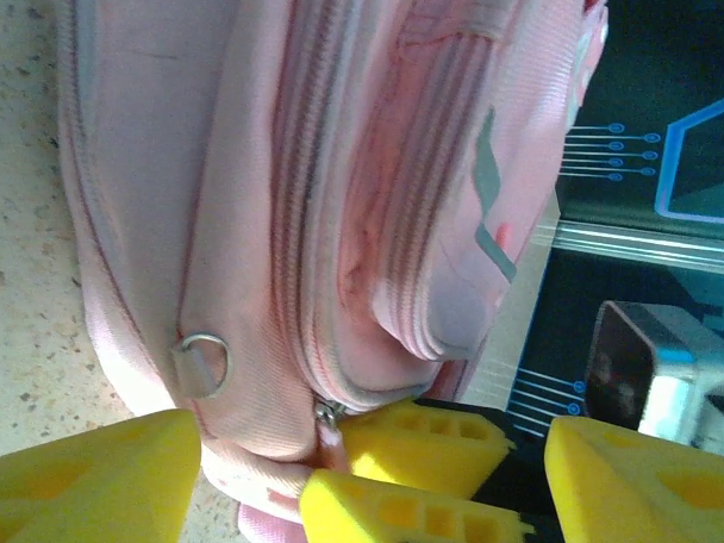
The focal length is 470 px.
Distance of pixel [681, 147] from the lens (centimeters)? 54.5
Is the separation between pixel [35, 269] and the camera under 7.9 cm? No.
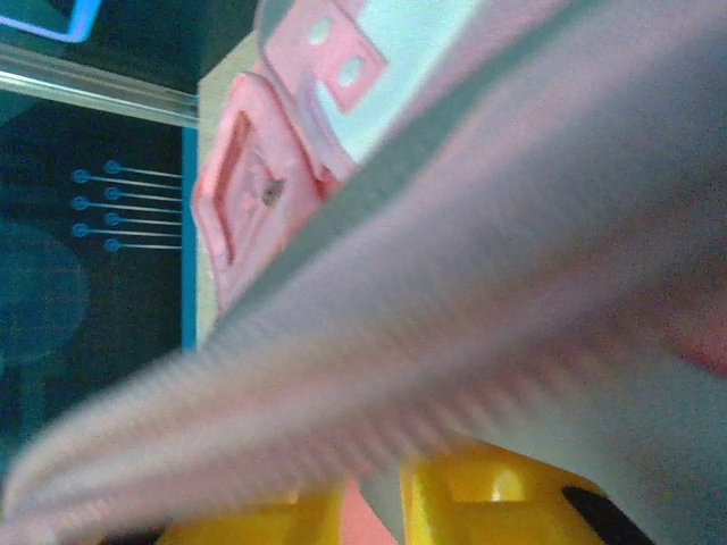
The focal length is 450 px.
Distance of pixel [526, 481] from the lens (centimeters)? 6.5
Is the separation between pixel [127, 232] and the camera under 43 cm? No.
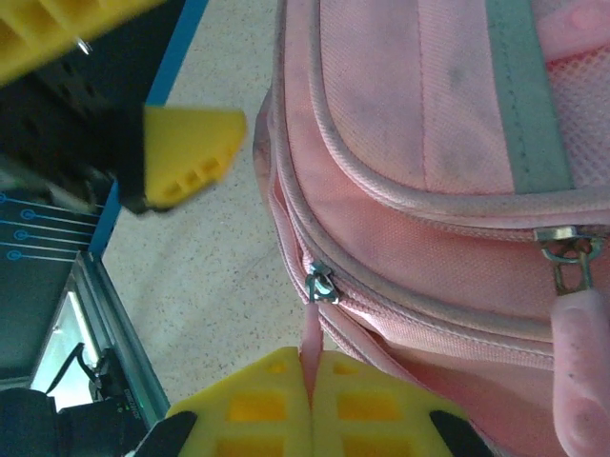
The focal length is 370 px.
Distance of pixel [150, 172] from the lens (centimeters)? 19.1
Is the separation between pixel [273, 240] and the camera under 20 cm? No.
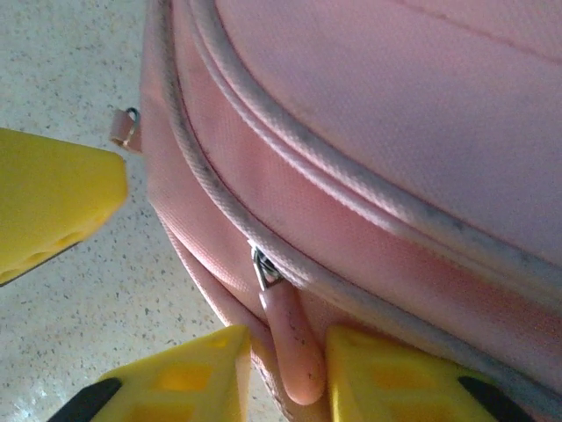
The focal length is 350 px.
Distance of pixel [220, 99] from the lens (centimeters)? 8.7
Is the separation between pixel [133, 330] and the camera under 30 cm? Yes.
